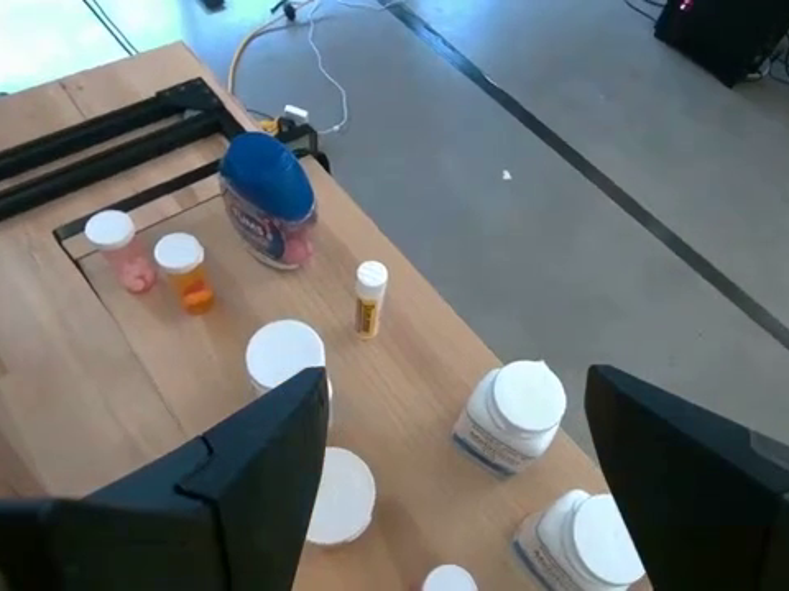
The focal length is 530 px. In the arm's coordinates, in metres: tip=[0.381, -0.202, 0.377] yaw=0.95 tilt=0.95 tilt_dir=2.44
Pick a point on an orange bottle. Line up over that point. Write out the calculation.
Orange bottle: pixel (183, 270)
Going straight down, the gripper lands at: (389, 553)
Gap right in the image ≈ -0.133 m
Gap up in the image ≈ 0.145 m
Image right, in the arm's axes = (cos(yaw), sin(yaw)) = (cos(0.95), sin(0.95)) = (0.582, 0.813)
Image up, in the arm's axes = (-sin(yaw), cos(yaw)) = (-0.813, 0.582)
Move = gap right × image right + gap up × image up = -0.133 × (0.582, 0.813) + 0.145 × (-0.813, 0.582) = (-0.195, -0.024) m
New position = tip + move = (0.381, -0.202) + (-0.195, -0.024) = (0.186, -0.226) m
Distance to move = √((-0.195)² + (-0.024)²) = 0.196 m
Lined up before moving (within 0.02 m)? 0.196 ≥ 0.02, so no
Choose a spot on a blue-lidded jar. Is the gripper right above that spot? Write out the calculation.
Blue-lidded jar: pixel (268, 196)
Going straight down, the gripper lands at: (389, 553)
Gap right in the image ≈ -0.085 m
Gap up in the image ≈ 0.184 m
Image right, in the arm's axes = (cos(yaw), sin(yaw)) = (cos(0.95), sin(0.95)) = (0.582, 0.813)
Image up, in the arm's axes = (-sin(yaw), cos(yaw)) = (-0.813, 0.582)
Move = gap right × image right + gap up × image up = -0.085 × (0.582, 0.813) + 0.184 × (-0.813, 0.582) = (-0.199, 0.038) m
New position = tip + move = (0.381, -0.202) + (-0.199, 0.038) = (0.182, -0.164) m
Distance to move = √((-0.199)² + 0.038²) = 0.203 m
Lined up (within 0.02 m)? 0.203 ≥ 0.02, so no
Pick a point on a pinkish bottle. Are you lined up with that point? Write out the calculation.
Pinkish bottle: pixel (114, 247)
Going straight down, the gripper lands at: (389, 553)
Gap right in the image ≈ -0.176 m
Gap up in the image ≈ 0.157 m
Image right, in the arm's axes = (cos(yaw), sin(yaw)) = (cos(0.95), sin(0.95)) = (0.582, 0.813)
Image up, in the arm's axes = (-sin(yaw), cos(yaw)) = (-0.813, 0.582)
Move = gap right × image right + gap up × image up = -0.176 × (0.582, 0.813) + 0.157 × (-0.813, 0.582) = (-0.230, -0.052) m
New position = tip + move = (0.381, -0.202) + (-0.230, -0.052) = (0.151, -0.254) m
Distance to move = √((-0.230)² + (-0.052)²) = 0.236 m
Lined up (within 0.02 m)? 0.236 ≥ 0.02, so no
